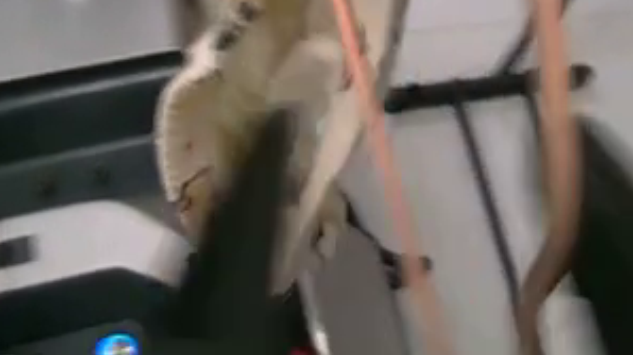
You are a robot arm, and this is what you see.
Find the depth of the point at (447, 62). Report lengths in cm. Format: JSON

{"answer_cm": 120.8}

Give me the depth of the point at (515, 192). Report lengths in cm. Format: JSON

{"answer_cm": 114.2}

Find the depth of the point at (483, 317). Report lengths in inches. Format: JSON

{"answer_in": 42.1}

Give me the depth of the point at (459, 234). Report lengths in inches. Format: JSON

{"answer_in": 43.6}

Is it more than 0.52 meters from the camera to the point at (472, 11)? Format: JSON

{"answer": true}

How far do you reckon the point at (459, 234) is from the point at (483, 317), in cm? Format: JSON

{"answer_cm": 13.5}

